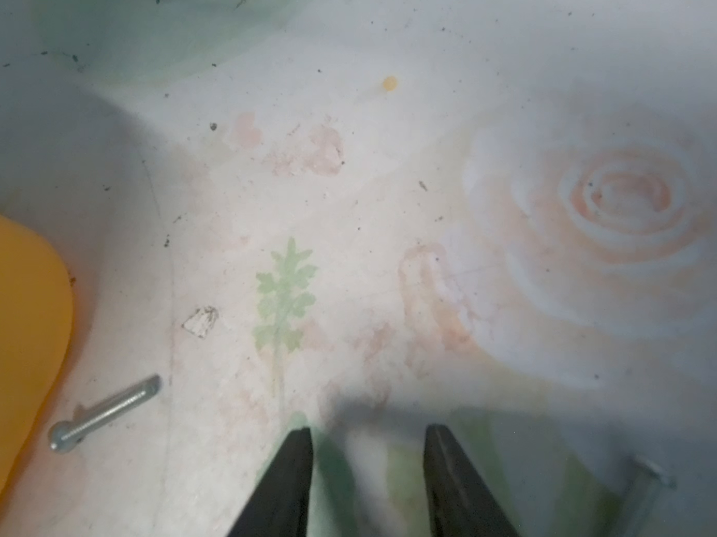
Q: What is the depth gap between the gripper fingertips and the thin screw at pixel (69, 433), along the approach direction only? Use centimeters. Leave out the unit.
A: 1.4
Q: I need to line up with the thin screw at pixel (69, 433). How far sideways? Use centimeters. Leave out the unit. Use signs: + is right.
A: -9.7
